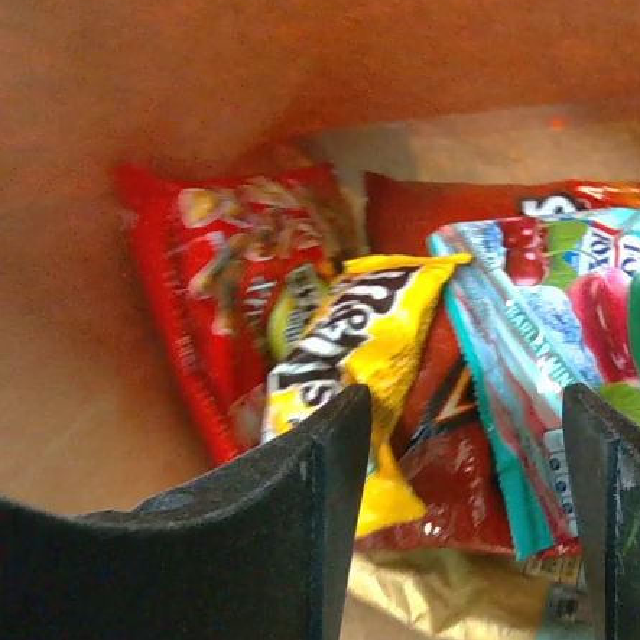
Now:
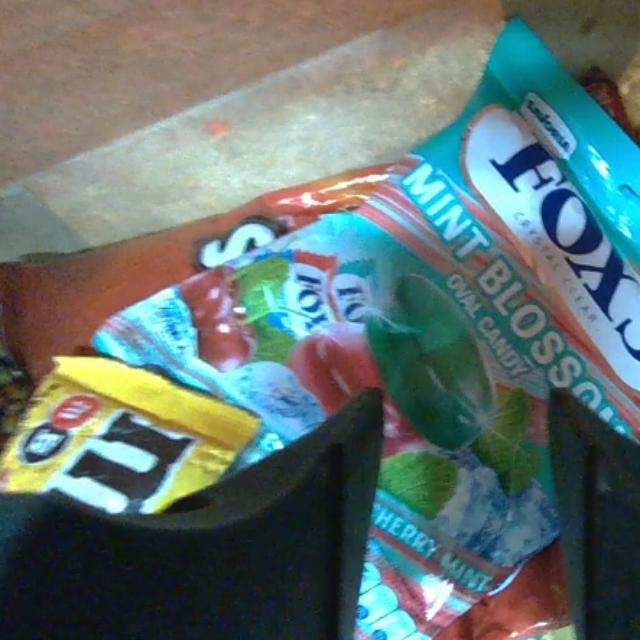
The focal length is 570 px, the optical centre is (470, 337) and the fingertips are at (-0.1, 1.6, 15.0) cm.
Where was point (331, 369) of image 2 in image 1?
[597, 304]
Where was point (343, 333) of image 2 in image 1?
[615, 278]
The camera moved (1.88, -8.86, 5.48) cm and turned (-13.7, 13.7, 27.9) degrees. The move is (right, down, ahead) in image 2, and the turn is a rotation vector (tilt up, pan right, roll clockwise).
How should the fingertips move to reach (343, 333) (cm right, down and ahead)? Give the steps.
Match in image 1: (615, 278)
Lens distortion: small
With the camera's turn undone = (615, 278) rotated by (13.7, -13.7, -27.9) degrees = (405, 110)
Shift in y = 110 - 333 = -223 px
Pixels from centre = 110 - 337 = -227 px
Depth = (focal length * move down - pixels from centre * move ahead) / shift = (570 * (-8.86) - (-227) * 5.48) / (-223) = (-5050.2 - (-1243.96)) / (-223) = -3806.24 / (-223) = 17.1 cm
Right of the camera = (x - centre x) * depth / focal length = (343 - 470) * 17.1 / 570 = -3.8 cm
Down from the camera = (y - centre y) * depth / focal length = (333 - 337) * 17.1 / 570 = -0.1 cm
From the fingertips = (right, down, depth) - fingertips = (-3.8, -0.1, 17.1) - (-0.1, 1.6, 15.0) = (-3.7, -1.7, 2.1) cm
Between the fingers? no
